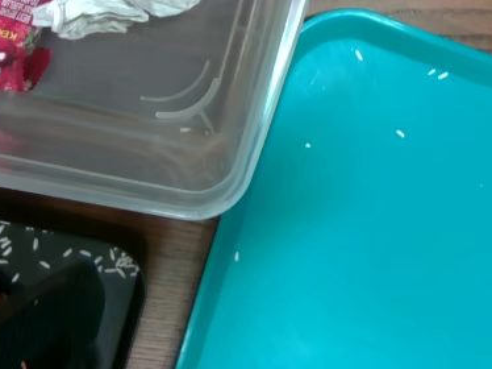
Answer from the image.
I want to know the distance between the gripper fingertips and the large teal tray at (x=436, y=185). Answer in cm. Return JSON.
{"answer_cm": 19.4}

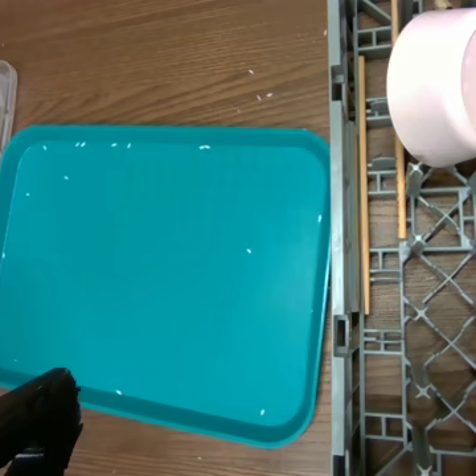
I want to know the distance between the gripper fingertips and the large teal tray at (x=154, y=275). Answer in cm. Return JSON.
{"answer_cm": 38.6}

